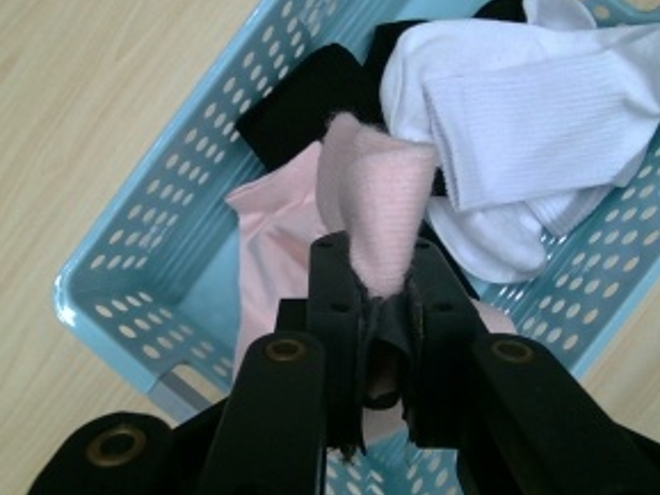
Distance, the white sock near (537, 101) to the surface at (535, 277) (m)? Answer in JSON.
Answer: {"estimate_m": 0.101}
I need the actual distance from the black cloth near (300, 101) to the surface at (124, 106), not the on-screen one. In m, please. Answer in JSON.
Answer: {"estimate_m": 0.119}
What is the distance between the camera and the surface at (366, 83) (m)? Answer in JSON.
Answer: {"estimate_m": 0.268}
